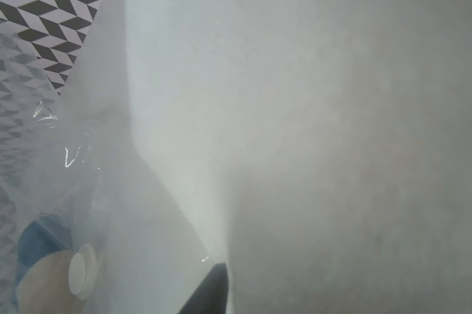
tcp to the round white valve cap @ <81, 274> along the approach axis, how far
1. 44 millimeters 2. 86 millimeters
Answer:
2
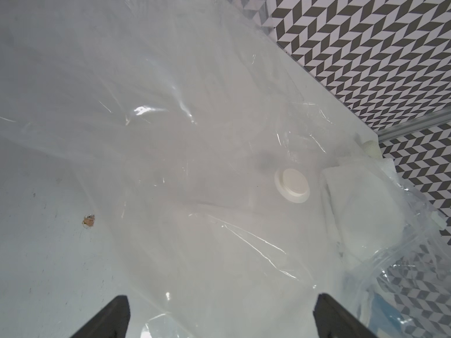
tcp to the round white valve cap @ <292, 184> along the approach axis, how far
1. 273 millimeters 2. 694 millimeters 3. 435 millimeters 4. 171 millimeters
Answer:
1
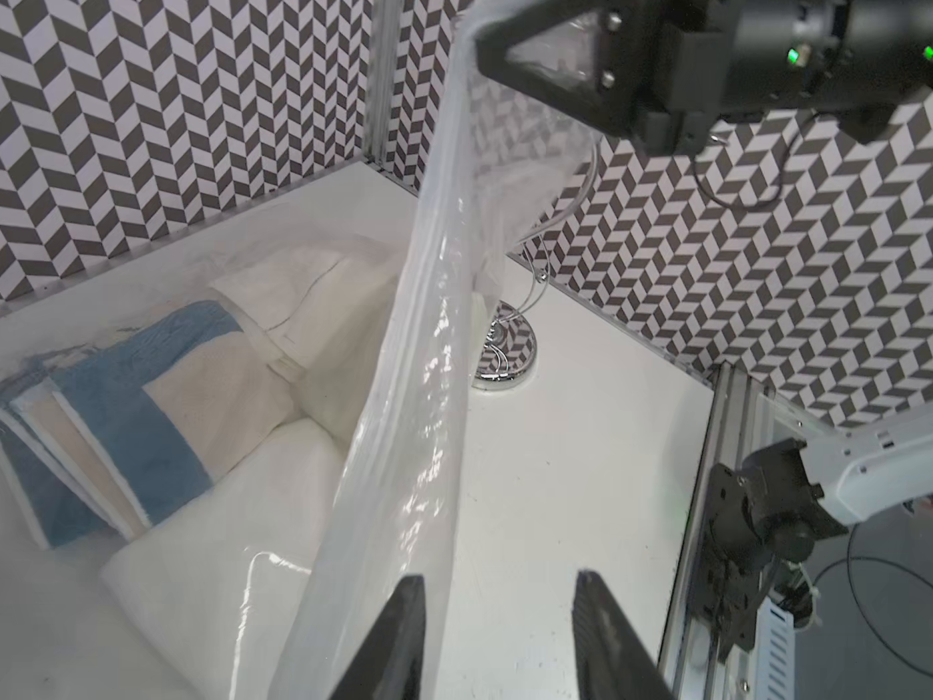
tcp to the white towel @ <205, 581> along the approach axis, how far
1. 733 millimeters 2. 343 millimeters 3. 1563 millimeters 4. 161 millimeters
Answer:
4
